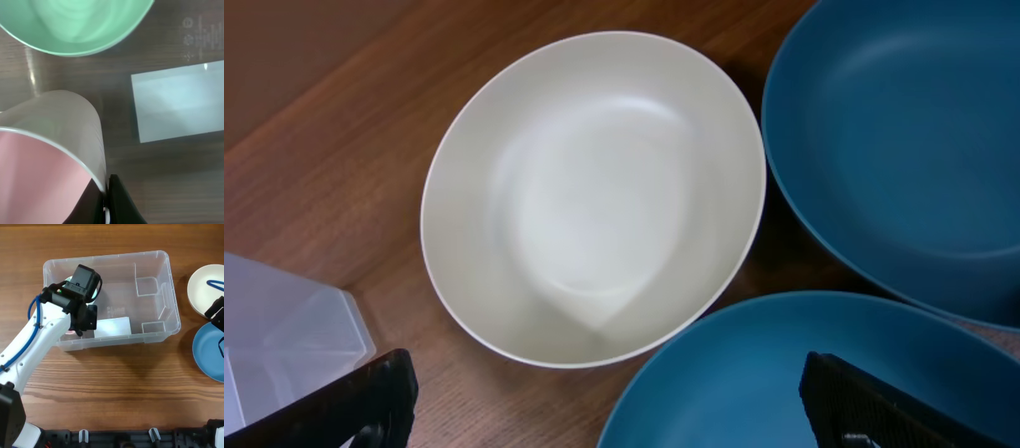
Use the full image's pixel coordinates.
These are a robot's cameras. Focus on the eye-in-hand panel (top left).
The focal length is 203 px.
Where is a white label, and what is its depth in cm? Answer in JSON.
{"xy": [198, 99], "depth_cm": 20.3}
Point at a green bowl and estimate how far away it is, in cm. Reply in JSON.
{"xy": [69, 18], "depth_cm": 17.3}
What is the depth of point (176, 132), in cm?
21.1
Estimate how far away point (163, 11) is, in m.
0.187
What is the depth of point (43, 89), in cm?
20.4
